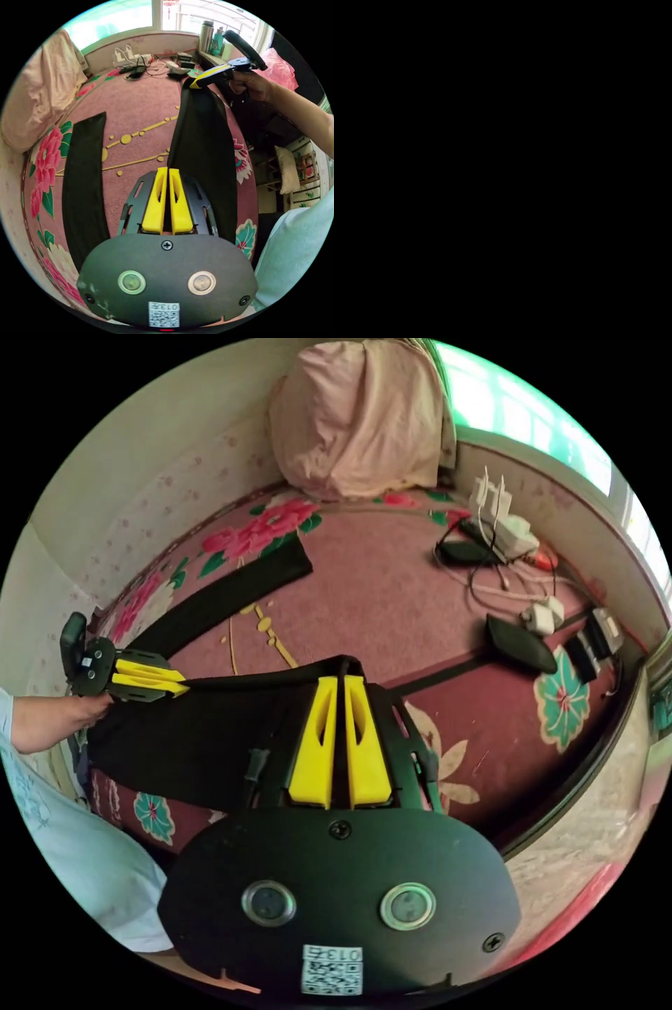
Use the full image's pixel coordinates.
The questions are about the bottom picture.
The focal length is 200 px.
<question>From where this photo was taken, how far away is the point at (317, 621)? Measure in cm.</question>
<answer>33.7 centimeters</answer>
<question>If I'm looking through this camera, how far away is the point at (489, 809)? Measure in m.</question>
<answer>0.183 meters</answer>
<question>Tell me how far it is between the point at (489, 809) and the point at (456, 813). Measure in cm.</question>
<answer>5.2 centimeters</answer>
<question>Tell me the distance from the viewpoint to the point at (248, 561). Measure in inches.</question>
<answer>20.1 inches</answer>
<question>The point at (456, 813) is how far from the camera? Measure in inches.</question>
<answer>7.6 inches</answer>
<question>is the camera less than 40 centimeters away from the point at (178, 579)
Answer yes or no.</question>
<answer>No</answer>
